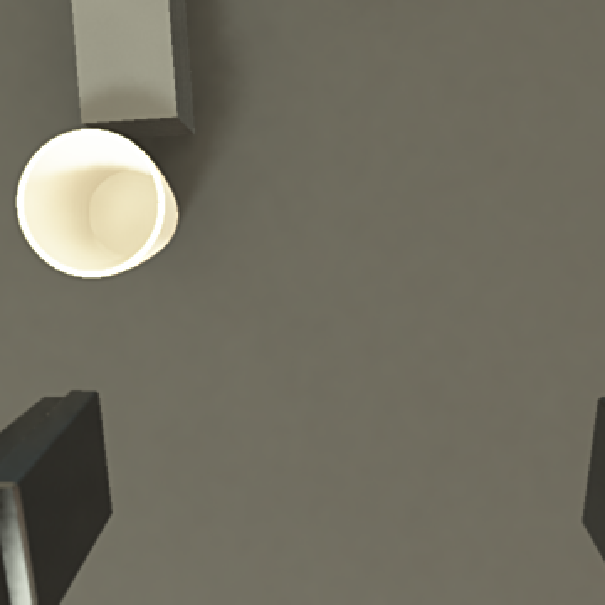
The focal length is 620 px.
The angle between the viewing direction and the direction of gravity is 4 deg.
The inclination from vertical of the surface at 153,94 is 90 deg.
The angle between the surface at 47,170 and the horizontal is 84 deg.
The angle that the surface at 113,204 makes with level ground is 0 deg.
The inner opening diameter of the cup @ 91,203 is 4.5 cm.
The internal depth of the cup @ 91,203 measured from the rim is 4.2 cm.
